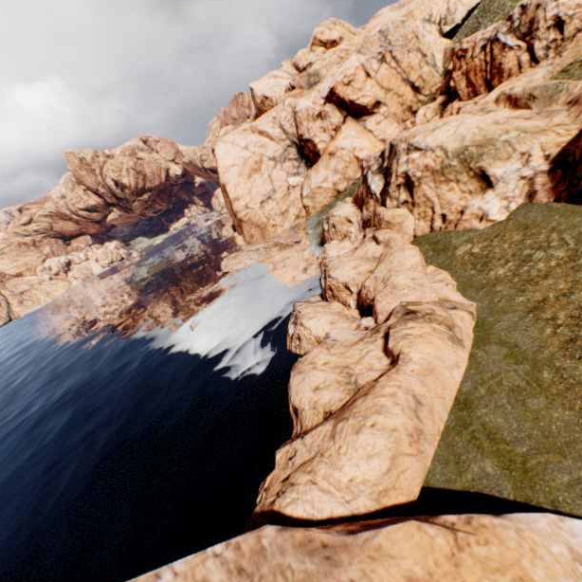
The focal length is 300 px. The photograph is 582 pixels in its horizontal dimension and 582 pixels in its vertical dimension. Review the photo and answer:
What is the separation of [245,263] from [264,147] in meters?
30.3

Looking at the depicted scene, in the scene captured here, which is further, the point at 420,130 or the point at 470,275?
the point at 420,130

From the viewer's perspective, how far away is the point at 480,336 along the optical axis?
14483 mm

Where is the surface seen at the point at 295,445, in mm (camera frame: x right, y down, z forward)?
(139, 5275, 10426)

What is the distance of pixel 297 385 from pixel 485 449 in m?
7.46

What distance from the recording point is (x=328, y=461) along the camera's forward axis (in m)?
9.10

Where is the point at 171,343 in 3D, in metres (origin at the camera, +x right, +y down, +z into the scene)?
(-13.40, 5.87, 33.79)

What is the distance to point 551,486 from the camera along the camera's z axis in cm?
904

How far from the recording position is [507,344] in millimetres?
13292

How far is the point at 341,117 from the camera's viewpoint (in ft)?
182

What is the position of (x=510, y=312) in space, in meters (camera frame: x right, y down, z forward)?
(10.33, 1.00, 14.38)

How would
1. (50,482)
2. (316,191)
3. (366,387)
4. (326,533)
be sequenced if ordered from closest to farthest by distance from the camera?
1. (326,533)
2. (366,387)
3. (50,482)
4. (316,191)

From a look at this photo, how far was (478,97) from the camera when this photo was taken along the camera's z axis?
40.2m

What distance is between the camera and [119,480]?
19048mm

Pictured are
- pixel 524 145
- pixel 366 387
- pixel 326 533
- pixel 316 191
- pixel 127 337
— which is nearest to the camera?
pixel 326 533

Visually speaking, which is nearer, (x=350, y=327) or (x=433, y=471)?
(x=433, y=471)

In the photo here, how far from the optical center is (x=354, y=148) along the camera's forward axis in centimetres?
5245

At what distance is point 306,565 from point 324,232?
107 ft

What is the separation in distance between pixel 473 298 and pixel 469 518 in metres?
11.9

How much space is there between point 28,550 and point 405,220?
32800 mm

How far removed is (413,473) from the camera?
896 centimetres

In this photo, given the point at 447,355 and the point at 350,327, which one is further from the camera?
the point at 350,327

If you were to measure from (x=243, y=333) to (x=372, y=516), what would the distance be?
21.9m
